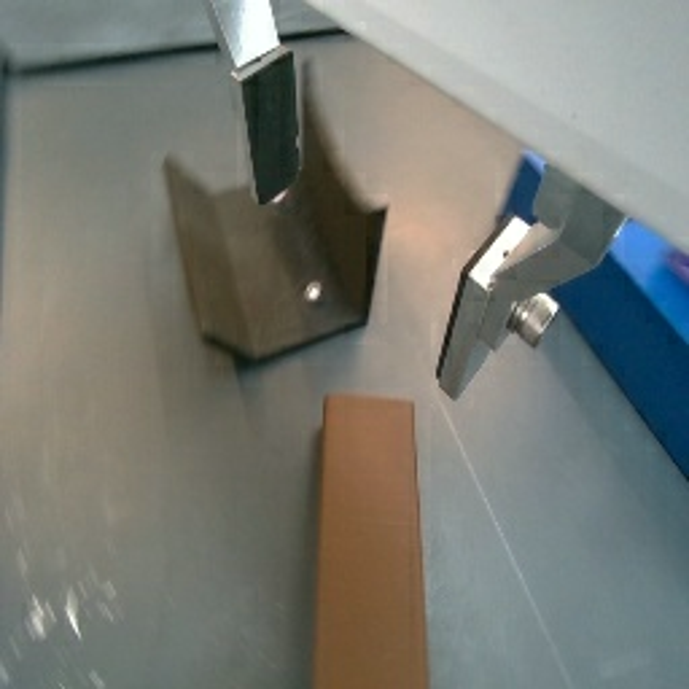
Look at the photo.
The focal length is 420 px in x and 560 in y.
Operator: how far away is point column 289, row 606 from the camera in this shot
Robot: It's about 7.9 in away.
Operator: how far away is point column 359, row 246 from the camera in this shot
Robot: It's about 9.9 in away.
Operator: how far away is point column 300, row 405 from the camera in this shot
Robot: It's about 9.8 in away.
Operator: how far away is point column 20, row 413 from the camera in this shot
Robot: It's about 9.1 in away.
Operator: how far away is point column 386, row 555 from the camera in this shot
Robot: It's about 7.3 in away.
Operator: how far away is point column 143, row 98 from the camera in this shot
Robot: It's about 14.7 in away.
